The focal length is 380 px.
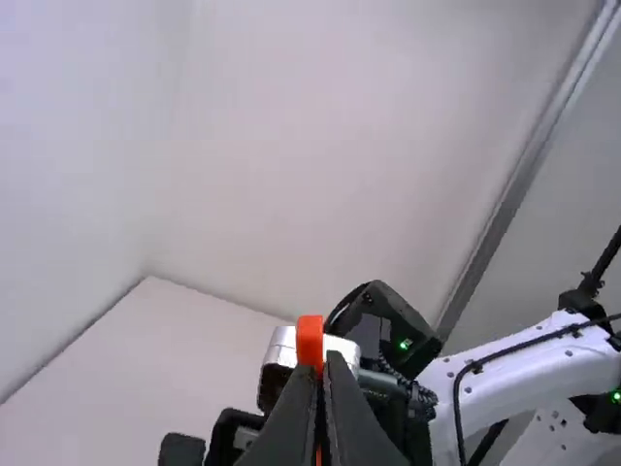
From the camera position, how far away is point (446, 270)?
0.95 m

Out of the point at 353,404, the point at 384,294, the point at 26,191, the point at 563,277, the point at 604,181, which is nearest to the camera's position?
the point at 353,404

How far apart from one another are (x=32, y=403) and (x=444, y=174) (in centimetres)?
89.6

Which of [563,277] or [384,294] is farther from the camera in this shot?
[563,277]

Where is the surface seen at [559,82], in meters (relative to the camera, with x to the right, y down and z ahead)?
(0.492, -0.316, 0.767)

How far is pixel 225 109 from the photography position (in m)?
0.87

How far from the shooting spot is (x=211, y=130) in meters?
0.89

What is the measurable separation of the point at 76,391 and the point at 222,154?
563 mm

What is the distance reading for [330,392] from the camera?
0.236ft

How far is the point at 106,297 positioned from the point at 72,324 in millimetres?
109

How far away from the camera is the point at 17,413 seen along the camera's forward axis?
580 millimetres

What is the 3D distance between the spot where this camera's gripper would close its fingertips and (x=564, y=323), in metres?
0.35

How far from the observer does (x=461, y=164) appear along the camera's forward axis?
0.86m

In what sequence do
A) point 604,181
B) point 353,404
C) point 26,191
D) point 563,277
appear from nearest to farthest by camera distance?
point 353,404
point 26,191
point 604,181
point 563,277

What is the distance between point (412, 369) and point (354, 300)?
65mm

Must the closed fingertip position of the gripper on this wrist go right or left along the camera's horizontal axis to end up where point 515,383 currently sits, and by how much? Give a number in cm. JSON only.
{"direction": "right", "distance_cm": 16.8}

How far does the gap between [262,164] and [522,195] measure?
1.960 feet

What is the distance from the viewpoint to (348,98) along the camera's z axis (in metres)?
0.84

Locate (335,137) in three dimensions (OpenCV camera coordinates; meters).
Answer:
(0.037, -0.228, 0.869)

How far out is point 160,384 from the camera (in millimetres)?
711

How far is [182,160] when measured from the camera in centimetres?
91.9

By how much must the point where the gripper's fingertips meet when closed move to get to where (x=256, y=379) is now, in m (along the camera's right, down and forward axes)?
(-0.133, 0.268, 0.708)

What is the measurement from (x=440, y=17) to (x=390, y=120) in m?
0.22

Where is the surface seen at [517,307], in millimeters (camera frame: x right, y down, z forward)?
(495, 176, 938)

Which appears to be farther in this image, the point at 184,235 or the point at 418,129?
the point at 184,235

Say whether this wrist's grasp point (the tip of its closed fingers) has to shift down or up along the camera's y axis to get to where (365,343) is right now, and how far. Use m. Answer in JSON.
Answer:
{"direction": "down", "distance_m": 0.037}
